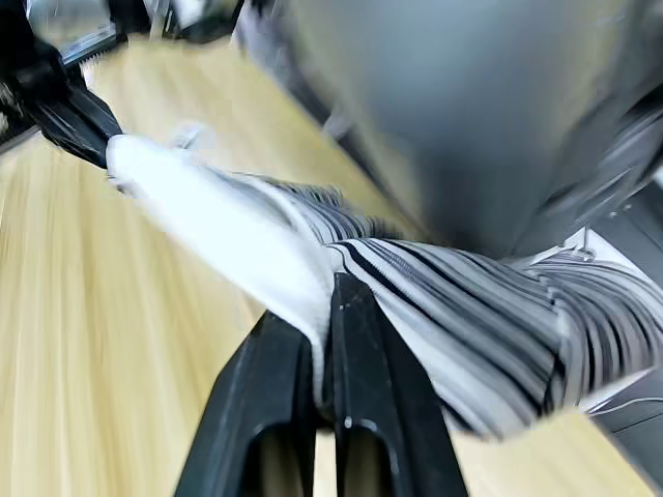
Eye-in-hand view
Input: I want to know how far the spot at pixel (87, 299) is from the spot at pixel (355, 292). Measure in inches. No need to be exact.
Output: 27 in
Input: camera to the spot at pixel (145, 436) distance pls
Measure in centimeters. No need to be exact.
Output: 40 cm
